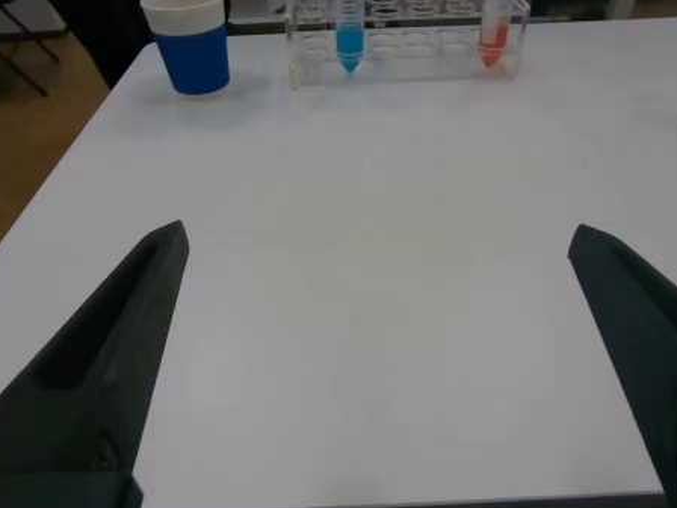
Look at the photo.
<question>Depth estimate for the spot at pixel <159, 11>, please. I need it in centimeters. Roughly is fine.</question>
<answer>43 cm.</answer>
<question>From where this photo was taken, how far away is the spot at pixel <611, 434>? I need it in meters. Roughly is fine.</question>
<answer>0.22 m.</answer>
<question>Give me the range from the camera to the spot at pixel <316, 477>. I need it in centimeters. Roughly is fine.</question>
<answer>22 cm.</answer>
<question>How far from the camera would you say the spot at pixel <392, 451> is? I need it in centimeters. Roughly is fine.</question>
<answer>22 cm.</answer>
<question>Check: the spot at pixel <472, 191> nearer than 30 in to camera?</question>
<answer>Yes.</answer>
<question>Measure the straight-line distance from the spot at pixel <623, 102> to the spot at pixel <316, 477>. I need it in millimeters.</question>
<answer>456 mm.</answer>
